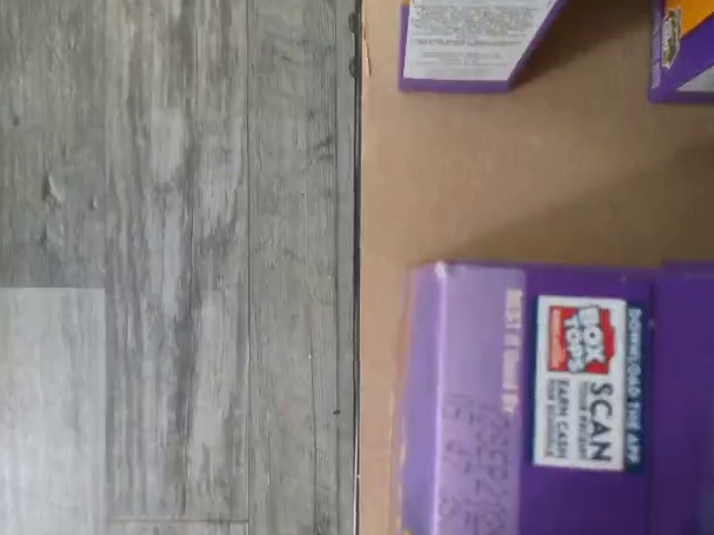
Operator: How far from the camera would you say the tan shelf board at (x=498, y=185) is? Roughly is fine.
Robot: about 30 centimeters
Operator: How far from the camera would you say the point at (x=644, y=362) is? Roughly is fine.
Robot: about 10 centimeters
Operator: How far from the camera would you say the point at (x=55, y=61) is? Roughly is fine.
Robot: about 38 centimeters
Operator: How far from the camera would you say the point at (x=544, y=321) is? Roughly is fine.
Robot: about 10 centimeters
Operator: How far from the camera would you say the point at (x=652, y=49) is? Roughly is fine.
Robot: about 30 centimeters
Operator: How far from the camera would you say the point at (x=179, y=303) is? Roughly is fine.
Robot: about 38 centimeters
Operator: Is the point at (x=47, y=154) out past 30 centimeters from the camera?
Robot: yes
